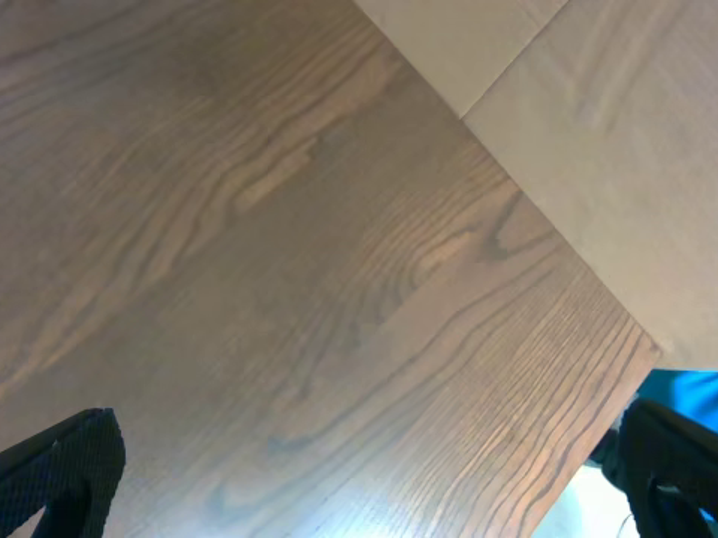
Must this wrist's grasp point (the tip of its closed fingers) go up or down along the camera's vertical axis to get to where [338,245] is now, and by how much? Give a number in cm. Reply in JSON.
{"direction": "up", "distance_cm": 5.9}

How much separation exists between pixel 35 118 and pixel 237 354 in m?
0.30

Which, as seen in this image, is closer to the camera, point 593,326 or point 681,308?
point 681,308

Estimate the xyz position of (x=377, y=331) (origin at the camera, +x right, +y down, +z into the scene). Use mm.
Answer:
(20, 65, 507)

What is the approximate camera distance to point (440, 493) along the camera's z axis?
1.611 ft

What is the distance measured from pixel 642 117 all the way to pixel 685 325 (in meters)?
0.26

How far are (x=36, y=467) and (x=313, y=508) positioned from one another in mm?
436

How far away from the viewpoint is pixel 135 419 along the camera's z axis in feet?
1.43

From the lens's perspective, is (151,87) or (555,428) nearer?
(151,87)

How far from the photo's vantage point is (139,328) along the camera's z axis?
0.45m

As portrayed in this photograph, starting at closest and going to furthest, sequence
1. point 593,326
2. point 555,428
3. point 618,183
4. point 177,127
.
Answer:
point 618,183
point 177,127
point 555,428
point 593,326

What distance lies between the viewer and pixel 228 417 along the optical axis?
456mm

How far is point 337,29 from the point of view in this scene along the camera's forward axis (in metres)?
0.56

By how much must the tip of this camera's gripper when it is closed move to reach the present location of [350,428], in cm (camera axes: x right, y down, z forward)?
(-0.8, 12.3, 38.7)

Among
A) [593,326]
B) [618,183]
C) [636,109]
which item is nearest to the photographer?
[636,109]

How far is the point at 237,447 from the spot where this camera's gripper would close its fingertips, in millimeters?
399

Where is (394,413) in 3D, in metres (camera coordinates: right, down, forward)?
(0.036, 0.147, 0.495)

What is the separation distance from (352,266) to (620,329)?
0.34 meters

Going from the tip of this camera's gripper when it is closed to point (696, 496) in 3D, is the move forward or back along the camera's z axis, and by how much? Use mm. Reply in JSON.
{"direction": "back", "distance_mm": 22}

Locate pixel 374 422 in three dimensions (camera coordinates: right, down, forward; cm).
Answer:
(1.6, 15.4, 48.8)

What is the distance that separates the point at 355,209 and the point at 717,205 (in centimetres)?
32.9

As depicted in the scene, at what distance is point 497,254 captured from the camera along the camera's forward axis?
0.56 metres

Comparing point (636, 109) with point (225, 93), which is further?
point (225, 93)

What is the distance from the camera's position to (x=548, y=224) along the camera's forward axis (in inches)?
22.94

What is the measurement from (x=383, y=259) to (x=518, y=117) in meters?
0.21

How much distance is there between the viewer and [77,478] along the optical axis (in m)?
0.08

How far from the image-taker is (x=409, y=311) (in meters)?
0.52
